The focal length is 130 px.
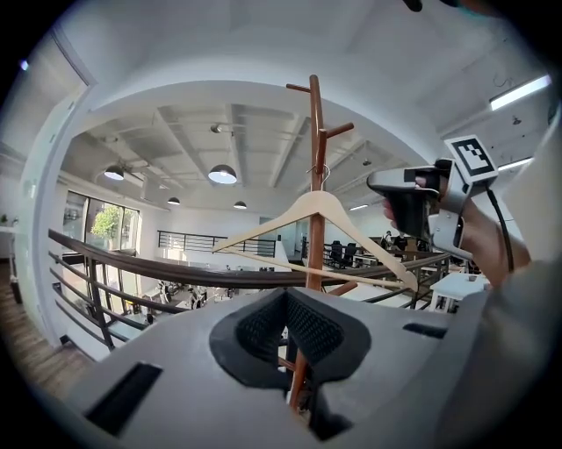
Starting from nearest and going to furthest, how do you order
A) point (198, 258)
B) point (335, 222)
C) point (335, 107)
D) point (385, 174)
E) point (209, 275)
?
point (385, 174)
point (335, 222)
point (209, 275)
point (335, 107)
point (198, 258)

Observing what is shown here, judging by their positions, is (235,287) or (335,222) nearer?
(335,222)

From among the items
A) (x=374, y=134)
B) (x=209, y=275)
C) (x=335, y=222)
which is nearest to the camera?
(x=335, y=222)

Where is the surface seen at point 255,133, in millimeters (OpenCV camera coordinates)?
(-678, -2345, 3046)

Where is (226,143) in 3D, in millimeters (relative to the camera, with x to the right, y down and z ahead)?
(-1574, -2299, 3309)

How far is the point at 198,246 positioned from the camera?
5564mm

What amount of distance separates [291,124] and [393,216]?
11.850 feet

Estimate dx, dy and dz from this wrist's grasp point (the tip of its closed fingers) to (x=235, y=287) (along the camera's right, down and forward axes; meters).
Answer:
(-0.253, 0.287, 0.535)

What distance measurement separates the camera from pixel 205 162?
4.250 meters

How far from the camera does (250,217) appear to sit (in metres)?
6.050

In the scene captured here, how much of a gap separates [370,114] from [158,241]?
813.1cm

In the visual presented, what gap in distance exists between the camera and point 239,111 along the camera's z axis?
2.431 metres

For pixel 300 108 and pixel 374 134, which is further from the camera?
pixel 374 134

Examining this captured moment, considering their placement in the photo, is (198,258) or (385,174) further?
(198,258)

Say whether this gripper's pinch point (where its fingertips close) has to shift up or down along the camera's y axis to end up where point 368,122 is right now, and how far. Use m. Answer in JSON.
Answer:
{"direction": "up", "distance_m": 0.961}

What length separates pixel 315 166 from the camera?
0.268 m

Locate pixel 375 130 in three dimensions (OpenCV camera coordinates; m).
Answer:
(0.892, -0.894, 0.958)

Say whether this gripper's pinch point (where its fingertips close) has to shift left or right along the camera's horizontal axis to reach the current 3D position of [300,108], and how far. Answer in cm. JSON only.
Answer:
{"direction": "right", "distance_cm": 14.6}

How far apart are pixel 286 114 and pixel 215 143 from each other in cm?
215.6

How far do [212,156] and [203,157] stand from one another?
1.141 feet

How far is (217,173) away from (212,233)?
4.300 m

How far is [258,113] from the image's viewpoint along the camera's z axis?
8.311ft

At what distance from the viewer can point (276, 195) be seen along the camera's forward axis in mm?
6242

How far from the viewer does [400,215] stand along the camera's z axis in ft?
0.564

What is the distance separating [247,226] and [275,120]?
4.459 m

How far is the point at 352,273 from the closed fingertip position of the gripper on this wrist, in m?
0.916

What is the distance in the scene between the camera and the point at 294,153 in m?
3.858
